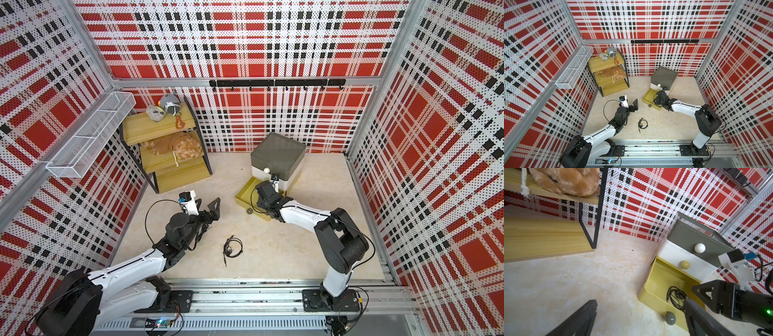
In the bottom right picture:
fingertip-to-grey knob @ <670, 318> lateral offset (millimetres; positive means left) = -78
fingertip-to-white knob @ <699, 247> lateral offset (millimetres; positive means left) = -180
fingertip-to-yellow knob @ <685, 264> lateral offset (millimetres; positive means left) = -155
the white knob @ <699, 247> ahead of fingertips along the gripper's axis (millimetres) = 194
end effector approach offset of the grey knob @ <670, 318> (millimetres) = 82
